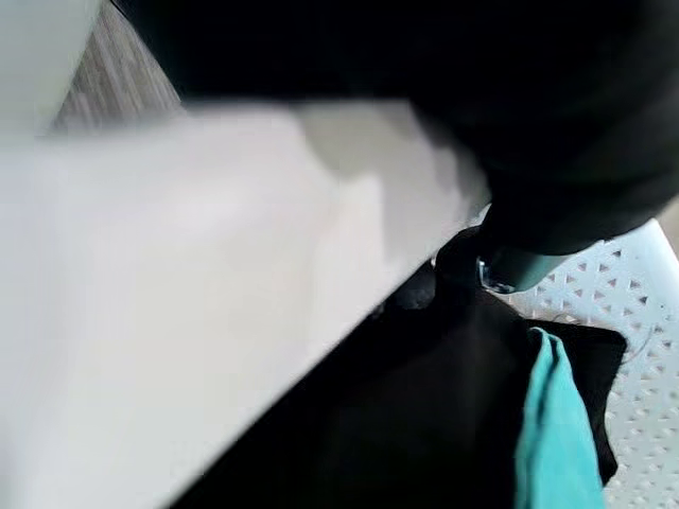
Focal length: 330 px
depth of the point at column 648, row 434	7.7 in
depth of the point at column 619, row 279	6.5 in
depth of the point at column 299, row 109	2.4 in
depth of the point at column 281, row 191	2.4 in
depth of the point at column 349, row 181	2.6 in
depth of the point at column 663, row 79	1.7 in
